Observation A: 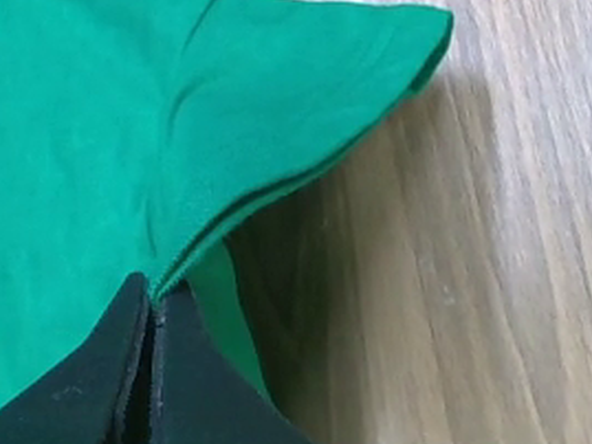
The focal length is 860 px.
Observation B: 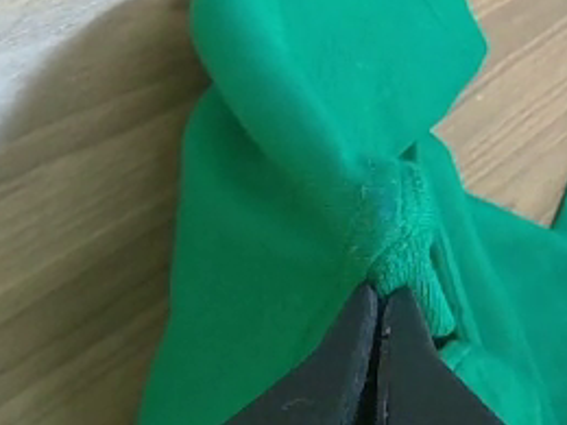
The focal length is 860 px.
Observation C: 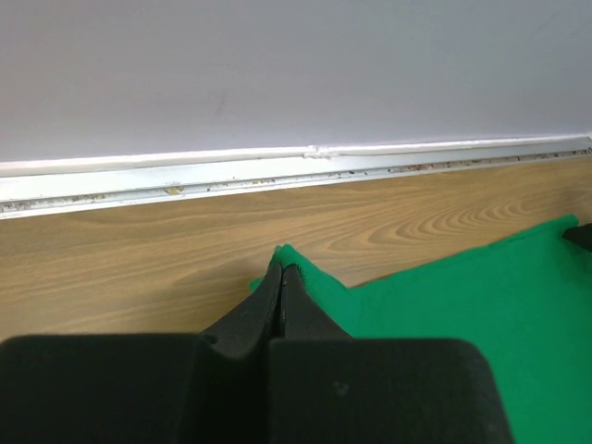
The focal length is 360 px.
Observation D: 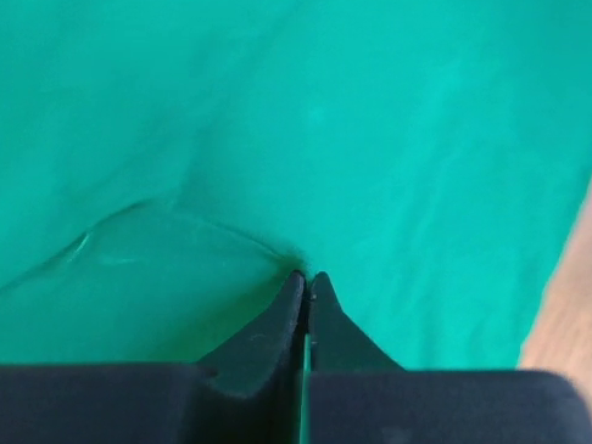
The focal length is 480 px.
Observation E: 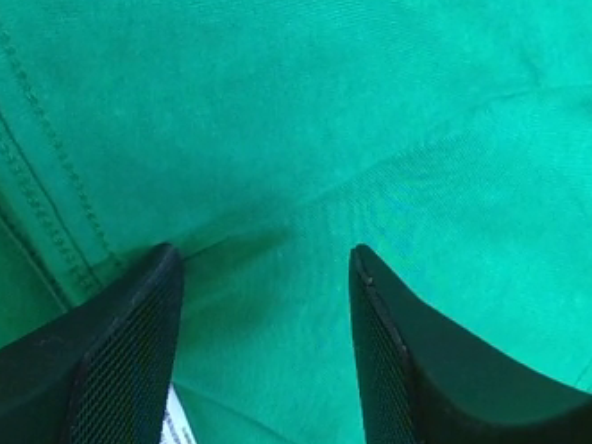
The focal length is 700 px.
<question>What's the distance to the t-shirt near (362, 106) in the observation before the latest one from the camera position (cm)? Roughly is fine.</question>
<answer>approximately 24 cm</answer>
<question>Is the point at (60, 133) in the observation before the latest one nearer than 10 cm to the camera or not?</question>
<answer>no</answer>
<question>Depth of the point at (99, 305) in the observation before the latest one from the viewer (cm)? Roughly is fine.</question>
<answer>approximately 18 cm</answer>
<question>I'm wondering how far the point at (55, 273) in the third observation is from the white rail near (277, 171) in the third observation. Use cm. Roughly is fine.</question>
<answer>approximately 21 cm</answer>
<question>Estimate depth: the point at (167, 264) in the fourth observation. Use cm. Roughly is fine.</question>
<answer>approximately 20 cm</answer>
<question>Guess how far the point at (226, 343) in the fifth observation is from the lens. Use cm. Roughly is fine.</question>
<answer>approximately 16 cm</answer>
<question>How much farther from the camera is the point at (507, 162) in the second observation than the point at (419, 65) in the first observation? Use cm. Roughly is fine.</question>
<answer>15 cm</answer>
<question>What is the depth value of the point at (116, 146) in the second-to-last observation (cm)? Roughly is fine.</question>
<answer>approximately 18 cm</answer>
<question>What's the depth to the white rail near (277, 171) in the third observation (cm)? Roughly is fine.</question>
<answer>approximately 37 cm</answer>
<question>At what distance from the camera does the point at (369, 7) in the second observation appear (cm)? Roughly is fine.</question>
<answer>approximately 35 cm</answer>
